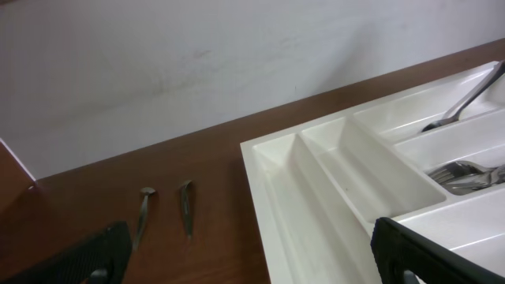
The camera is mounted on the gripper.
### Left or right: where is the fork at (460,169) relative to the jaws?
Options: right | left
right

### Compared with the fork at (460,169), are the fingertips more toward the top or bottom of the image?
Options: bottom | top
bottom

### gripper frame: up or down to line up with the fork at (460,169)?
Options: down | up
down

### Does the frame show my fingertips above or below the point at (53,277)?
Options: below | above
above

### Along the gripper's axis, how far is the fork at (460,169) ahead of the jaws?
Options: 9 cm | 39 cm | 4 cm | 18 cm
18 cm

